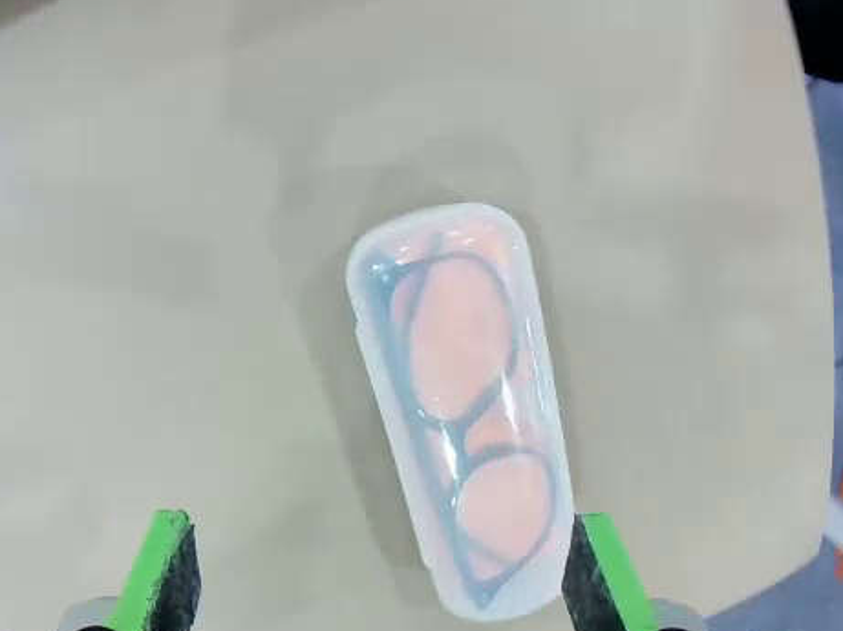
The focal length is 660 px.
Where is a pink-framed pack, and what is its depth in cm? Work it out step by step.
Pixel: (459, 408)
Edges: (386, 430), (554, 397)
Apparent size = sqrt((554 - 386)^2 + (430 - 397)^2) = 171 px
True size: about 6.6 cm
Depth = focal length * true size / apparent size = 660 * 6.6 / 171 = 25.5 cm
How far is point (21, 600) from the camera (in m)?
0.257
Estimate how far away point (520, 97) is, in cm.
21.5
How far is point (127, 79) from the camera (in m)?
0.196
